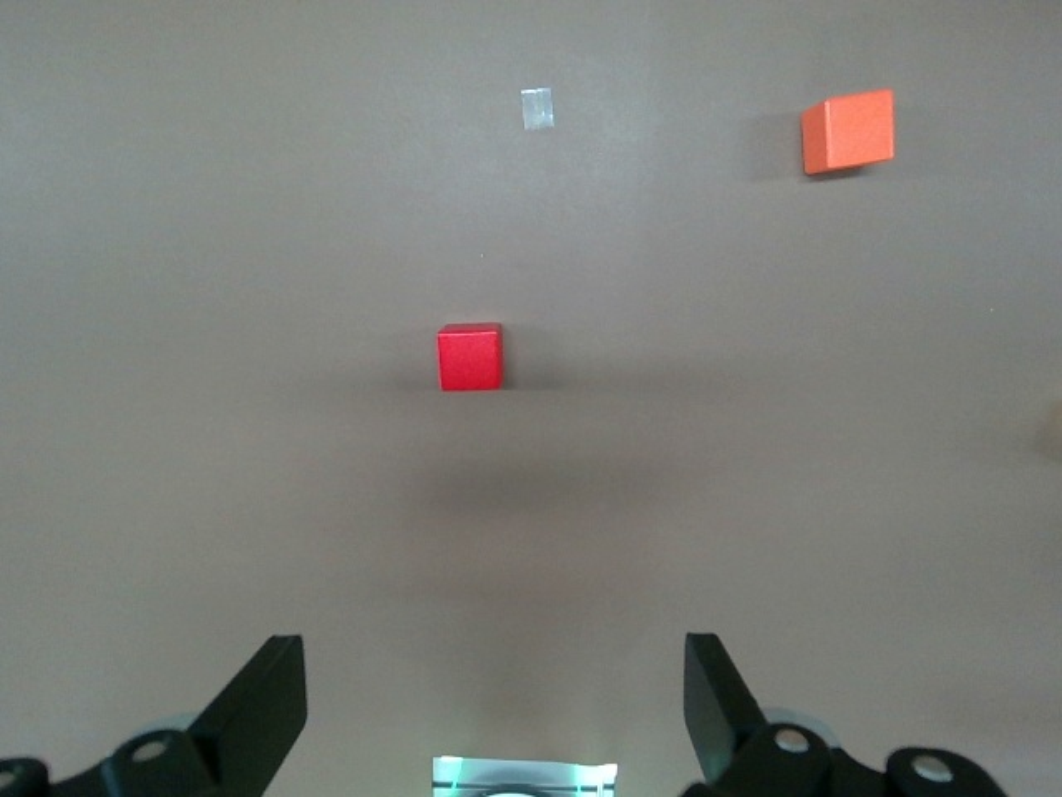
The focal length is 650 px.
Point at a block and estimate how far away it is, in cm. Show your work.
Pixel: (850, 132)
Opposite edges: (843, 97), (855, 166)
Size in the image = √((855 - 843)² + (166 - 97)²) = 70 px
True size ≈ 5.0 cm
Depth = focal length · true size / size in the image = 650 · 5.0 / 70 = 46.4 cm
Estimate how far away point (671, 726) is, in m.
0.662
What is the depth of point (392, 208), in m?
0.540
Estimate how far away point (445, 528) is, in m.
0.612
